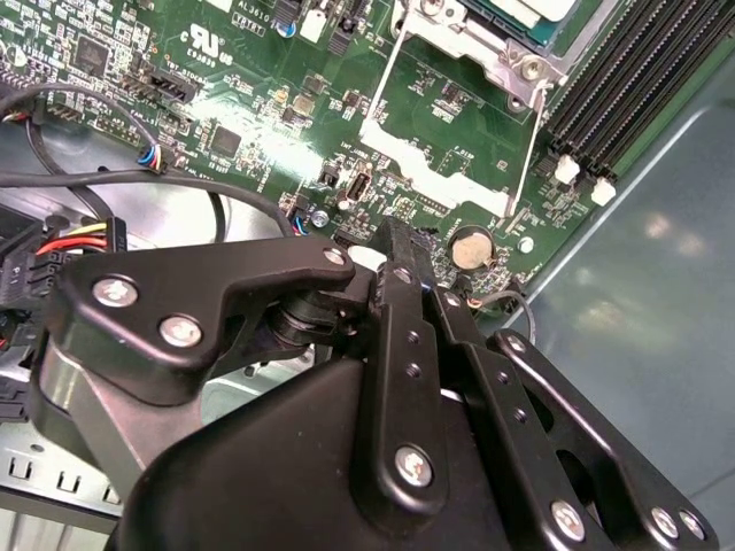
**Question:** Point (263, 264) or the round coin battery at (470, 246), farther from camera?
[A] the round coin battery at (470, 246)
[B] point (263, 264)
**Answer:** [A] the round coin battery at (470, 246)

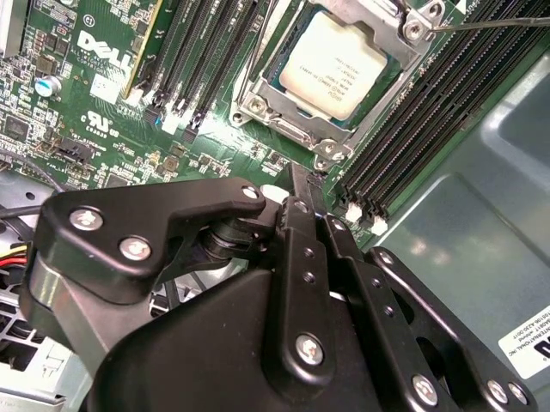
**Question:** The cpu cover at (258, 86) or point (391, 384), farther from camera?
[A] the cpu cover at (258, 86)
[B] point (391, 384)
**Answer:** [A] the cpu cover at (258, 86)

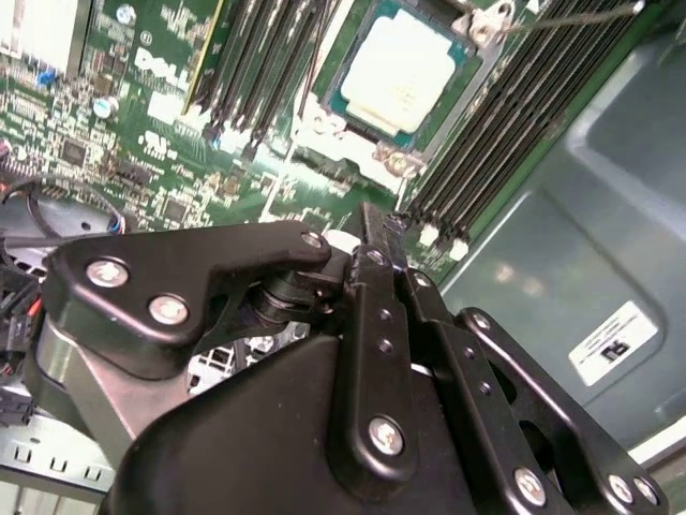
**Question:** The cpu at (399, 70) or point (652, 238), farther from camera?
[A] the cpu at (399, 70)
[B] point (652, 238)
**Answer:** [A] the cpu at (399, 70)

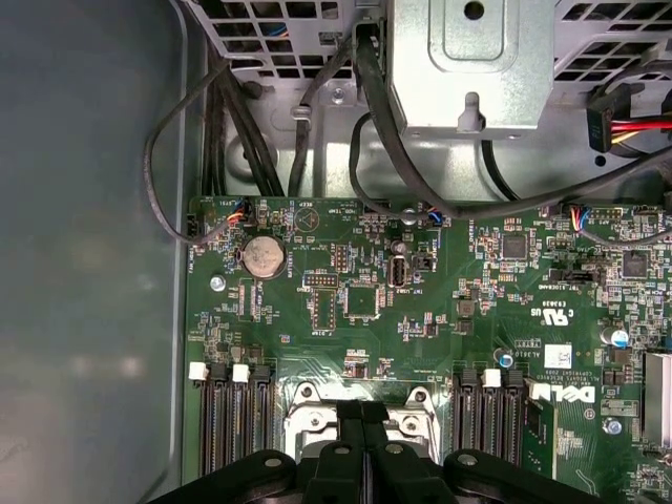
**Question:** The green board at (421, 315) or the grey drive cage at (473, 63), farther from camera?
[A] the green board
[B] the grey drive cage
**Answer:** [A] the green board

